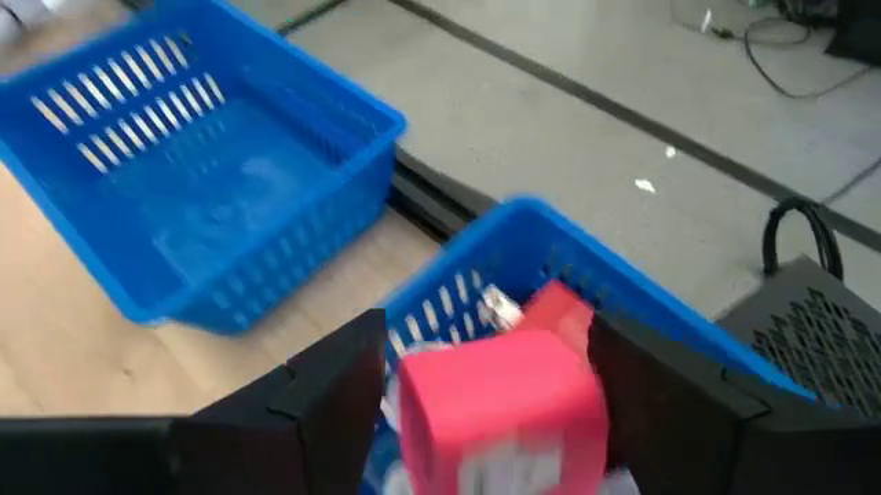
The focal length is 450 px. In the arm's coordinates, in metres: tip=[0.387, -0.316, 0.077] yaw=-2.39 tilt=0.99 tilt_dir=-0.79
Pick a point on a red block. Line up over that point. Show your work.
Red block: at (503, 392)
Spot straight below the gripper: (484, 327)
Gap right in the image ≈ 0.003 m
Gap up in the image ≈ -0.018 m
Image right, in the arm's axes = (cos(yaw), sin(yaw)) = (cos(-2.39), sin(-2.39)) = (-0.731, -0.683)
Image up, in the arm's axes = (-sin(yaw), cos(yaw)) = (0.683, -0.731)
Move = gap right × image right + gap up × image up = 0.003 × (-0.731, -0.683) + (-0.018) × (0.683, -0.731) = (-0.014, 0.011) m
Goal = tip + move = (0.387, -0.316) + (-0.014, 0.011) = (0.373, -0.305) m
Length of the move = √((-0.014)² + 0.011²) = 0.018 m
Already lined up (within 0.02 m)? 0.018 < 0.02, so yes
